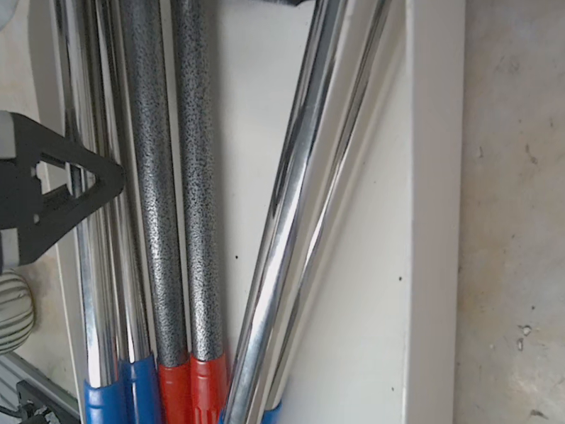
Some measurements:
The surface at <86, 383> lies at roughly 30.4cm from the camera.
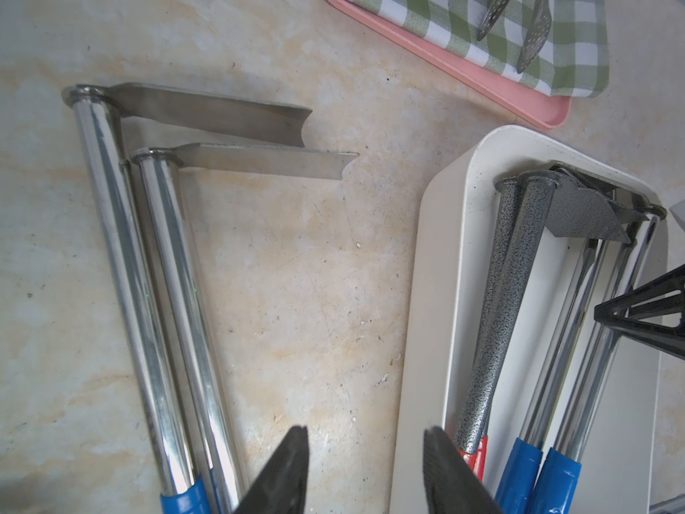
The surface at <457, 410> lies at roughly 26.9cm from the camera.
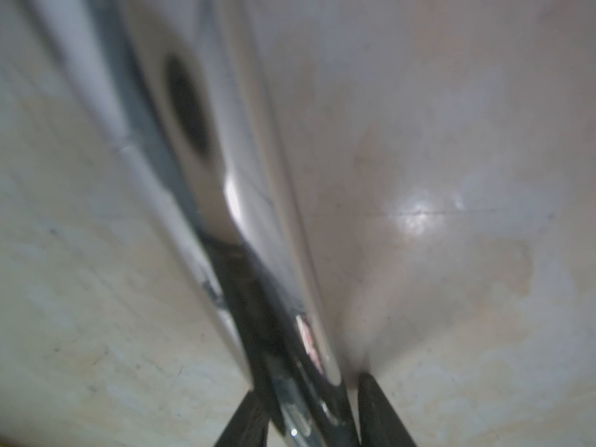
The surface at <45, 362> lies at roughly 10.5cm from the camera.
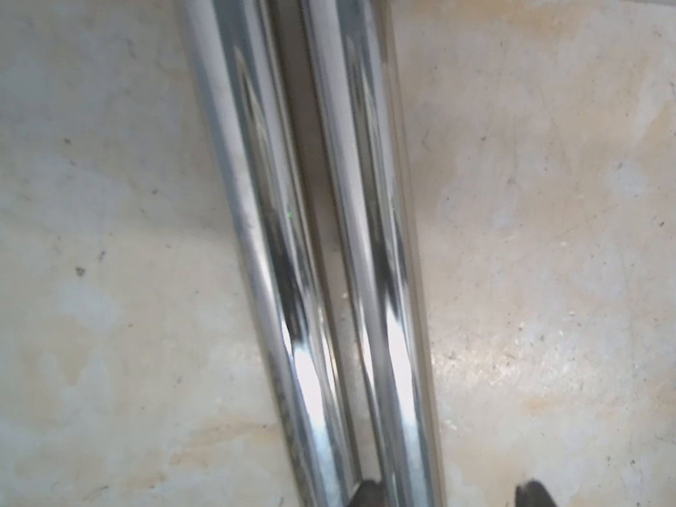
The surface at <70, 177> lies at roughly 13.9cm from the camera.
